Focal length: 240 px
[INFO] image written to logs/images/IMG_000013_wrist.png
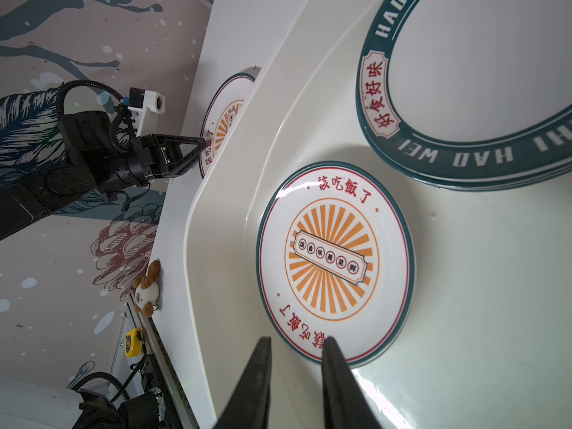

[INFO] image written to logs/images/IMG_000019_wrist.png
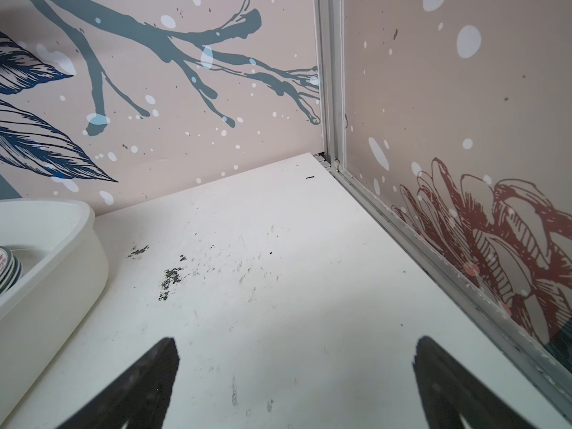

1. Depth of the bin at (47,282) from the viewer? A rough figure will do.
9 inches
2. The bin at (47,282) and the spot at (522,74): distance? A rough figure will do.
17 inches
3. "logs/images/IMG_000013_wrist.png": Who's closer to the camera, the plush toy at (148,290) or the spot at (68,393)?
the spot at (68,393)
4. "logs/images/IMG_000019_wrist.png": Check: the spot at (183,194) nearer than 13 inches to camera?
no
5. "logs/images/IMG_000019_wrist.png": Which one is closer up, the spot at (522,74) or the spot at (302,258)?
the spot at (522,74)
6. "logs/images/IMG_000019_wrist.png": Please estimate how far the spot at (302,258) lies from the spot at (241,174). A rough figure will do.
10 inches
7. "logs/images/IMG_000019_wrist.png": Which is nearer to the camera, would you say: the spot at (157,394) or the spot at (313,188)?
the spot at (157,394)
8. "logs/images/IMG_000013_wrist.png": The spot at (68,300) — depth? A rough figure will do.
24 inches
